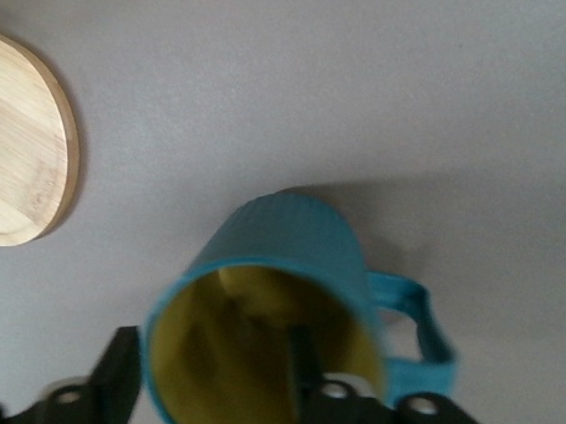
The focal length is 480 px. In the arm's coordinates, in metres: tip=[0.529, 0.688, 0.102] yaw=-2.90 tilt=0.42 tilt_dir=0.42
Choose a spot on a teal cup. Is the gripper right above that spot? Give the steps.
Teal cup: at (214, 358)
Going straight down, the gripper lands at: (288, 264)
Error right in the picture ≈ -0.015 m
Error up in the picture ≈ -0.024 m
Picture right, in the arm's axes = (cos(yaw), sin(yaw)) = (cos(-2.90), sin(-2.90)) = (-0.971, -0.239)
Picture up, in the arm's axes = (-sin(yaw), cos(yaw)) = (0.239, -0.971)
Move = error right × picture right + error up × picture up = -0.015 × (-0.971, -0.239) + (-0.024) × (0.239, -0.971) = (0.009, 0.027) m
Goal = tip + move = (0.529, 0.688) + (0.009, 0.027) = (0.538, 0.715) m
Length of the move = √(0.009² + 0.027²) = 0.028 m
Lined up (within 0.02 m)? 0.028 ≥ 0.02, so no
